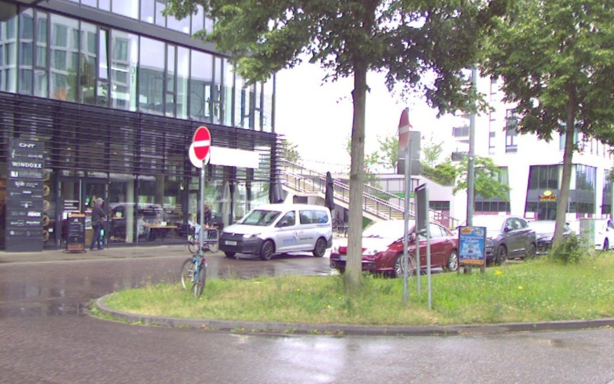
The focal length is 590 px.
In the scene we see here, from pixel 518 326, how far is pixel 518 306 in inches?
34.9

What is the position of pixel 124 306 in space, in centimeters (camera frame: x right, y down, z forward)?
(-279, 167, 869)

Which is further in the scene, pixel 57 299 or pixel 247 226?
pixel 247 226

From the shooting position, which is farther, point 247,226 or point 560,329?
point 247,226

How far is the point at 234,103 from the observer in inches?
1038

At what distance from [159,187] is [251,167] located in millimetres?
5486

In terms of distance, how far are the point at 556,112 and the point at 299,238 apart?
848 centimetres

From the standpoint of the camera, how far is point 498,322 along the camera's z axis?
8319 mm

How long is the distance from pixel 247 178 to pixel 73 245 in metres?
9.56

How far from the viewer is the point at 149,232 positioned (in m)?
23.8

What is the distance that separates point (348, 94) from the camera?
34.0 feet

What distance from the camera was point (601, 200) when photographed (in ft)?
227

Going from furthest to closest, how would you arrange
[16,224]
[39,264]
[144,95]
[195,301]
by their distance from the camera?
1. [144,95]
2. [16,224]
3. [39,264]
4. [195,301]

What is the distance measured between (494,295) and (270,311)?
3.97 metres

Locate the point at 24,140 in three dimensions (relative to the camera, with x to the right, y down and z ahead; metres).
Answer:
(-9.07, -1.64, 18.03)

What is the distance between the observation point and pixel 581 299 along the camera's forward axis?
387 inches

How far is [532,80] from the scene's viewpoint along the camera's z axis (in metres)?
19.4

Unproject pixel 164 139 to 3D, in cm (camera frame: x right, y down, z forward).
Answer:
(-569, -203, 2326)

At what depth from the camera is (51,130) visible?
19.1m

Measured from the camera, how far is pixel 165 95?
23.5m

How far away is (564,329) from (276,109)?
21315mm

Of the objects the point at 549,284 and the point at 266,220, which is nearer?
the point at 549,284

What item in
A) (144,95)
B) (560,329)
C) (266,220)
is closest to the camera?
(560,329)
